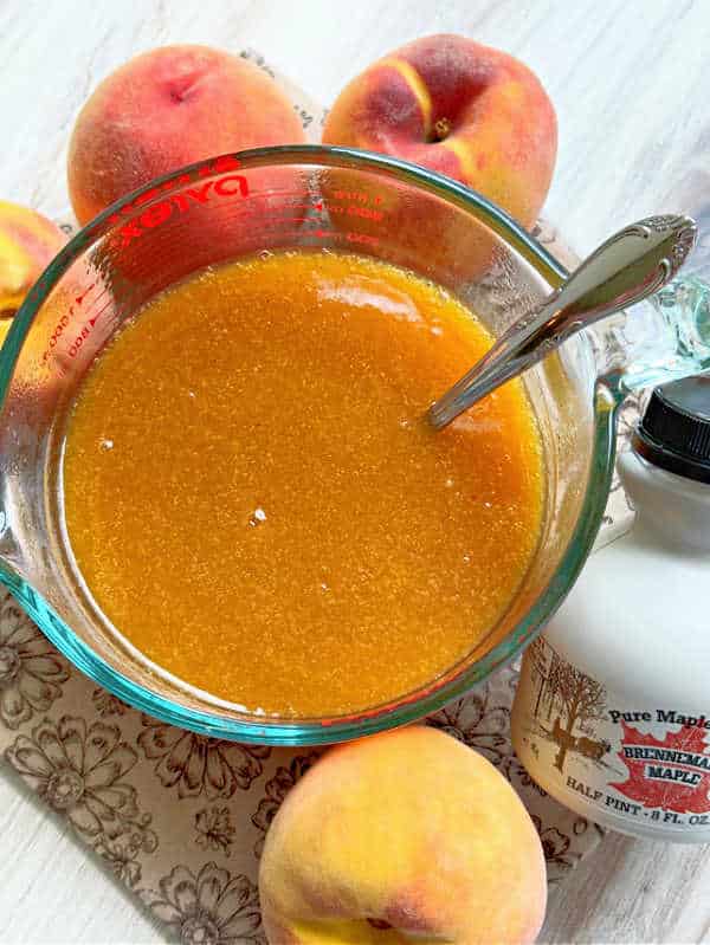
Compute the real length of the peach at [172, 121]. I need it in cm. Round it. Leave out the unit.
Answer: 7
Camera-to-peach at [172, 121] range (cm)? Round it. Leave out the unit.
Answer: 48
